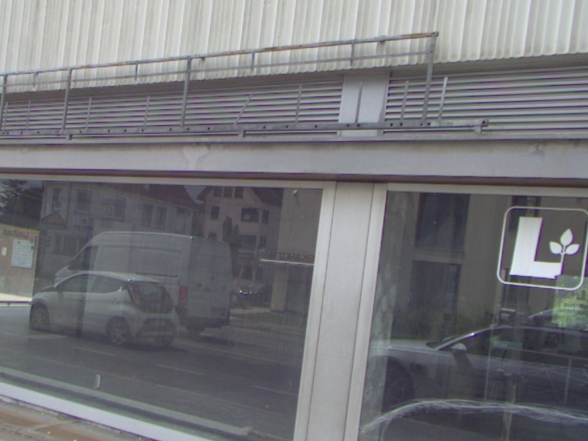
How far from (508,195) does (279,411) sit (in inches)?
143

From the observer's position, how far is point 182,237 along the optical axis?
465 inches

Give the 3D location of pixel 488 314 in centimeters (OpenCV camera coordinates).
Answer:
(277, 132, 998)

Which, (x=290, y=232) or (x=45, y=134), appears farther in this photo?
(x=290, y=232)

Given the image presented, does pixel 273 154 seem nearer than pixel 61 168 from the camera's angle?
Yes

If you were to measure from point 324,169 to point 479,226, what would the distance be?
18.2 ft

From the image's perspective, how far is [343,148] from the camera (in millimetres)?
4864

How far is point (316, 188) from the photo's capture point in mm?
5262

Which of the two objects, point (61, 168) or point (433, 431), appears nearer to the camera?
point (61, 168)

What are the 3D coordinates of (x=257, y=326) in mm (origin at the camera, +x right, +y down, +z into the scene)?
(-636, 1775, 11481)

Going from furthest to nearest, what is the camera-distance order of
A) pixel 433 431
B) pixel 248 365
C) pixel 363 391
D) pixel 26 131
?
pixel 248 365 > pixel 433 431 > pixel 26 131 > pixel 363 391

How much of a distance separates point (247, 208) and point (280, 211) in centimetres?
57

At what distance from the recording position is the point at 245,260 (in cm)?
1163

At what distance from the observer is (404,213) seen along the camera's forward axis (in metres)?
5.12

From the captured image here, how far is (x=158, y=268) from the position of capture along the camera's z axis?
1180 centimetres

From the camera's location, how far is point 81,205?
12.1 metres

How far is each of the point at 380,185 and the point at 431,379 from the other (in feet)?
28.1

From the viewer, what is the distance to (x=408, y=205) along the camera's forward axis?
553cm

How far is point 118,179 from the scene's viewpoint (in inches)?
239

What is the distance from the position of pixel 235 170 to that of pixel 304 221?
21.0ft

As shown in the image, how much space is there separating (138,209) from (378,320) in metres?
7.77

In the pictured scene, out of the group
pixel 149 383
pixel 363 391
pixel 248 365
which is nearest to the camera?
pixel 363 391

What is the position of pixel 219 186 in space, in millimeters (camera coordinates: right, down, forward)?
(-637, -279, 5633)
